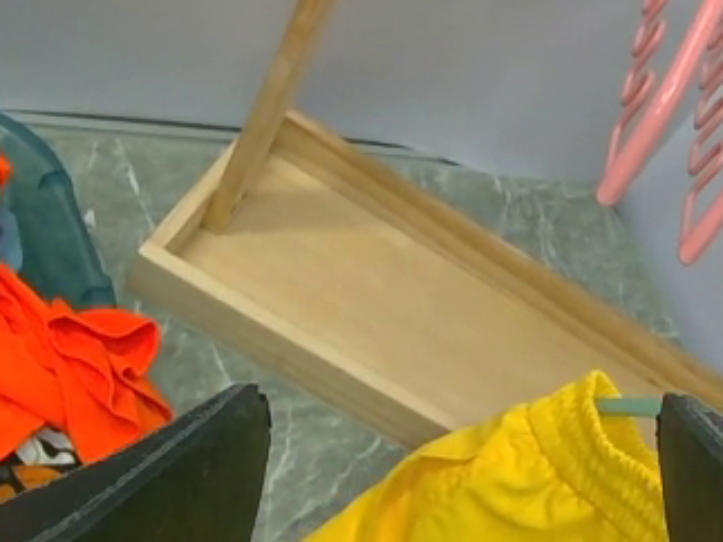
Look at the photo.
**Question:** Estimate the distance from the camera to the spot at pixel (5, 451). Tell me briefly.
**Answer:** 48.5cm or so.

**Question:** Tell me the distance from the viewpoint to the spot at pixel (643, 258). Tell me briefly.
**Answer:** Looks like 104.2cm.

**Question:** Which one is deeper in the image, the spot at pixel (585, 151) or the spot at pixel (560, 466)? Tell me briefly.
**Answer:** the spot at pixel (585, 151)

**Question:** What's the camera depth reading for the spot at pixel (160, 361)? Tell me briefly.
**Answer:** I'd estimate 68.3cm.

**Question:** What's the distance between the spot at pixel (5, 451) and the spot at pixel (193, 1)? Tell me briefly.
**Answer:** It's about 40.1cm.

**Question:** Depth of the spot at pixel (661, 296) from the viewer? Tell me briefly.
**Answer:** About 98.3cm from the camera.

